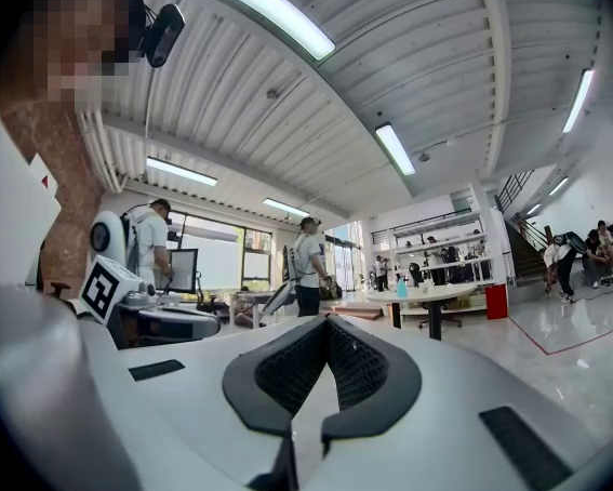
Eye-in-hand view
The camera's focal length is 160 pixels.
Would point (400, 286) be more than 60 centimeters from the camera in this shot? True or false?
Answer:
True
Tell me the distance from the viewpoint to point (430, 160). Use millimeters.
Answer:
Approximately 2279 millimeters
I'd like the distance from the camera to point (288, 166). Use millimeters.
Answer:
Approximately 2726 millimeters
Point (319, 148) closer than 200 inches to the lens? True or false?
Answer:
True
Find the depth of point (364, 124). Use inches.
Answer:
Approximately 68.8 inches
